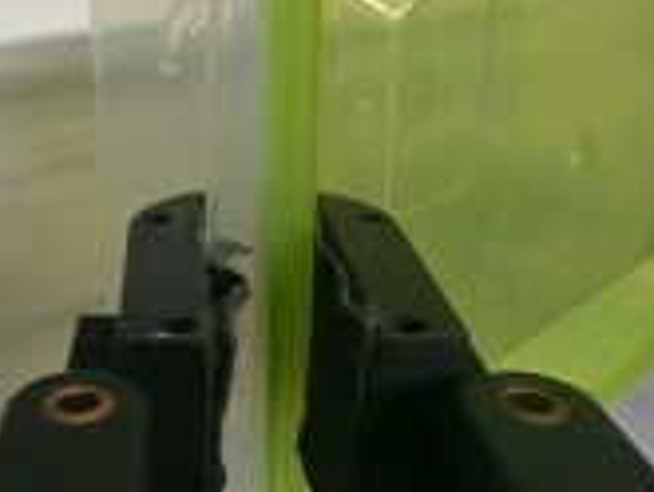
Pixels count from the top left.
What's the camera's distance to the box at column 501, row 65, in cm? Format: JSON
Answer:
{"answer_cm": 17.9}
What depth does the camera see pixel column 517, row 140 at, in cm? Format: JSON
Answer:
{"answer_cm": 18.7}
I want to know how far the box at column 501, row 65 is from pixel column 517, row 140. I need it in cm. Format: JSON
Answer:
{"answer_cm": 1.7}
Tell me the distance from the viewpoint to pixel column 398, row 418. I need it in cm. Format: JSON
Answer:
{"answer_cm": 8.1}
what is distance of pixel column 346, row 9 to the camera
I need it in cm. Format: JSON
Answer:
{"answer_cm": 14.9}
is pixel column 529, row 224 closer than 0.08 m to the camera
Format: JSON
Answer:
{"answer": false}
